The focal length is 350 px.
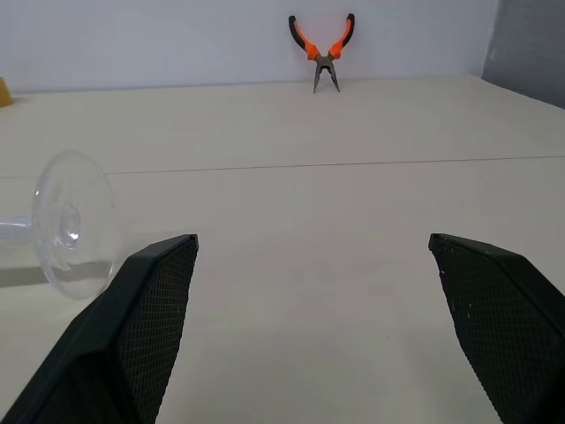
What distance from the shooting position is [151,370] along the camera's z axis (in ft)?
0.220

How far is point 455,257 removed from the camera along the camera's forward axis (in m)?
0.089

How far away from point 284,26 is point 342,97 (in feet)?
0.541

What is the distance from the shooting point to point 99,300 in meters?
0.064

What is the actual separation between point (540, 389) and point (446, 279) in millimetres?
36

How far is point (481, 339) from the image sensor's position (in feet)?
0.255

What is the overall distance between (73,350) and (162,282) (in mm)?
22

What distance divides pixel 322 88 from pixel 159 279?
587mm

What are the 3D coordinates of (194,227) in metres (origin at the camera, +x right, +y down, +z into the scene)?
(-0.060, 0.011, 0.252)

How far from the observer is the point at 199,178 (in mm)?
323

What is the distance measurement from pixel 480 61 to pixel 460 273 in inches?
28.88

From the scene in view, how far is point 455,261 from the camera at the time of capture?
90mm

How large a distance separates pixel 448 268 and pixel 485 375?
27mm

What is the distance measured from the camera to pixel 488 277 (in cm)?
7.5

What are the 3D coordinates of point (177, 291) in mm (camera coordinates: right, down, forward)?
(-24, 19, 84)

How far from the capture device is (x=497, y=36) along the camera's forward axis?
2.089ft

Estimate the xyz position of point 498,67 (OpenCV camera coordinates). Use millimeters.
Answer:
(415, -271, 654)

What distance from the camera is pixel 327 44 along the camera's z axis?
0.611 m
